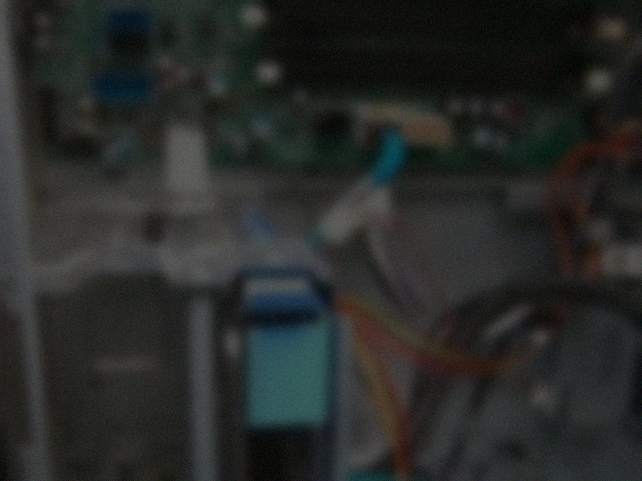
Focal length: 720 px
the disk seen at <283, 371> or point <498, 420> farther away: point <498, 420>
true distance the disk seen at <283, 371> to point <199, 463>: 34 millimeters
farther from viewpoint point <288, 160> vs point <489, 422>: point <489, 422>
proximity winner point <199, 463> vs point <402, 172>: point <199, 463>
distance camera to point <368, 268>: 338 millimeters
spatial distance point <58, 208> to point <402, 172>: 153 millimeters
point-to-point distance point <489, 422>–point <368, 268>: 112 millimeters
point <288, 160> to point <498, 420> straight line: 179 millimeters
